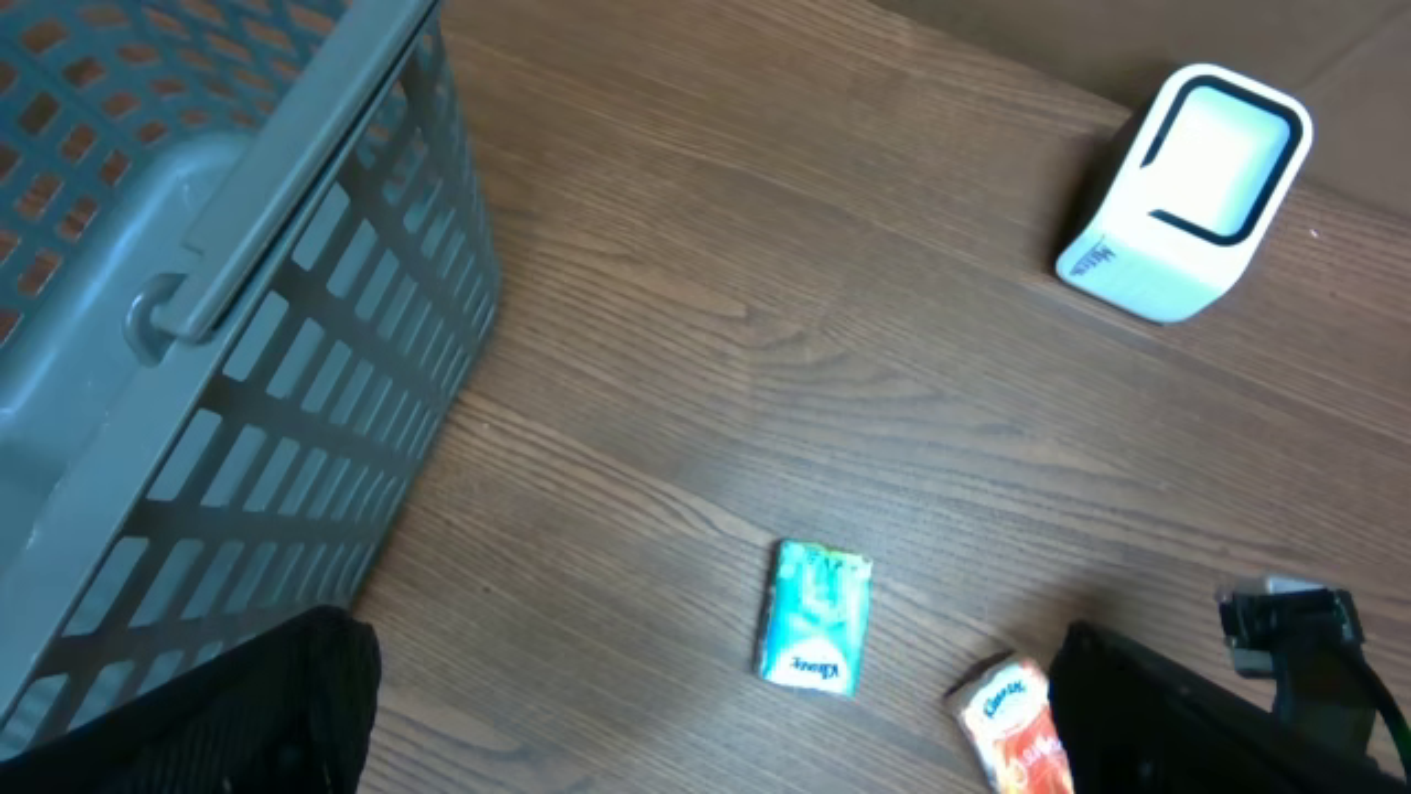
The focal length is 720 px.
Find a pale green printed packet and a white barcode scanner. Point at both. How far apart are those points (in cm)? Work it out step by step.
Pale green printed packet: at (821, 603), depth ≈ 38.6 cm
White barcode scanner: at (1158, 254), depth ≈ 41.1 cm
Difference in the image plane ≈ 27.8 cm
Depth difference = 41.1 − 38.6 = 2.5 cm
Total distance = √(difference in the image plane² + depth difference²) = √(27.8² + 2.5²) = 27.9 cm
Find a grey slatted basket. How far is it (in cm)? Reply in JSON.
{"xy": [252, 274], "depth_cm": 16.2}
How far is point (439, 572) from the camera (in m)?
0.408
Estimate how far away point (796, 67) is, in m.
0.499
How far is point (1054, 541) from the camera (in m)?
0.428
